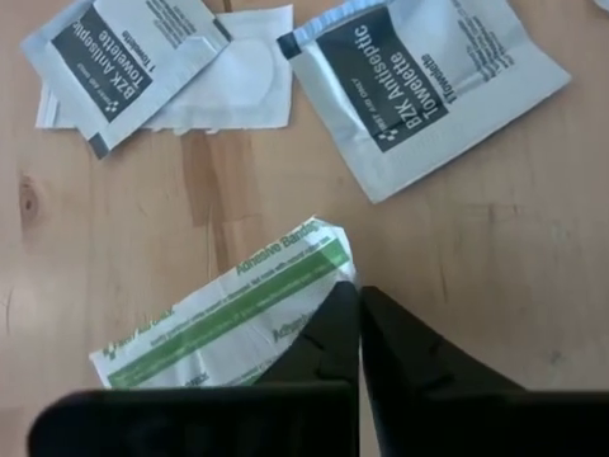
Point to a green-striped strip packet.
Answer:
(221, 316)

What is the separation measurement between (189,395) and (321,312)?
0.175 ft

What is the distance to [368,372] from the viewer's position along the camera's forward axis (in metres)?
0.091

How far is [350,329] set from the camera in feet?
0.260

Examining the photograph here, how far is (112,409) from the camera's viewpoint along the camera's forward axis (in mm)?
36

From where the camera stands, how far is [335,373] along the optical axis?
0.062 meters

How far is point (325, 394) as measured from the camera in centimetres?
3.7

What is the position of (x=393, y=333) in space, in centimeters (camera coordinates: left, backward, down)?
(-1.7, -7.8, 2.0)

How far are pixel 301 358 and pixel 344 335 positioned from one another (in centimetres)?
1.1

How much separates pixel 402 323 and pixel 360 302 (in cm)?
1.5

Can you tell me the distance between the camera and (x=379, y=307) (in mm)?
90

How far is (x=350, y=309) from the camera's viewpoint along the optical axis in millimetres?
90

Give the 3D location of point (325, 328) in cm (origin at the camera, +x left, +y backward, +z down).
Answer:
(-0.4, -7.9, 1.9)

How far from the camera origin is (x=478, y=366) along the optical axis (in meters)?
0.064
